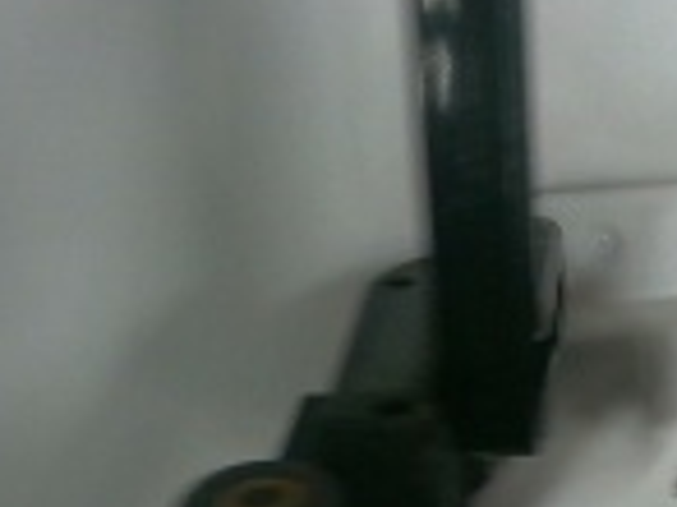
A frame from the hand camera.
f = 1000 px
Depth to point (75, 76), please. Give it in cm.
11.5 centimeters.
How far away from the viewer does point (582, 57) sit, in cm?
11.0 centimeters.
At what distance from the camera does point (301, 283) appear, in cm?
11.8 centimeters.
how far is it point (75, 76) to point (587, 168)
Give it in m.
0.057 meters.
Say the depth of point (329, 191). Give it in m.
0.115 meters.
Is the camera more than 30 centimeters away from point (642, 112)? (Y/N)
N.
